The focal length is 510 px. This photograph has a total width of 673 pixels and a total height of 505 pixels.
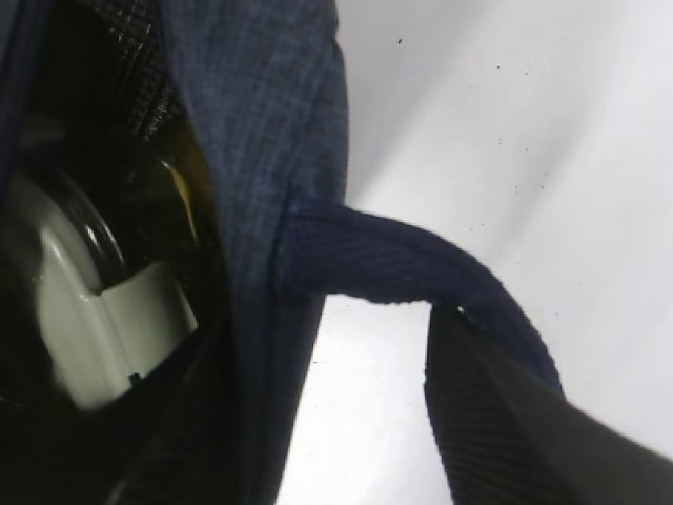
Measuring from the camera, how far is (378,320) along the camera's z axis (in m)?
0.272

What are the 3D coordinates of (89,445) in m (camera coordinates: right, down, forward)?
(-0.033, 0.028, 0.069)

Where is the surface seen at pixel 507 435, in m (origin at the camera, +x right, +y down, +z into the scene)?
(0.024, 0.029, 0.074)

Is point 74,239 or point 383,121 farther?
point 383,121

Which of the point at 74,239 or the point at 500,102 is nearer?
the point at 74,239

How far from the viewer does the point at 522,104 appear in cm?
25.7

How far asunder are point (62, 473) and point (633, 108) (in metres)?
0.280

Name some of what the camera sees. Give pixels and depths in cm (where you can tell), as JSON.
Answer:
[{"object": "handle", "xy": [421, 263], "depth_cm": 9.8}, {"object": "bag wall", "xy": [262, 136]}]

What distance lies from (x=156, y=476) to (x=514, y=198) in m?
0.232

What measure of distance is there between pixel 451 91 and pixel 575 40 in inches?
2.52

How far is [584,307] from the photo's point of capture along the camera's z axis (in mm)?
270

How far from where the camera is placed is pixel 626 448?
0.068 meters

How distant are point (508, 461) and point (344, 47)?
0.718 feet

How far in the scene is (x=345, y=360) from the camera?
0.275 m

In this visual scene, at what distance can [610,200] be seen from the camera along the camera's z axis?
263 millimetres

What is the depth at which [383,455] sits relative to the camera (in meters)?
0.282

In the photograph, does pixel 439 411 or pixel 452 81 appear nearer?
pixel 439 411

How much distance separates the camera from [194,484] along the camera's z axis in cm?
8.5
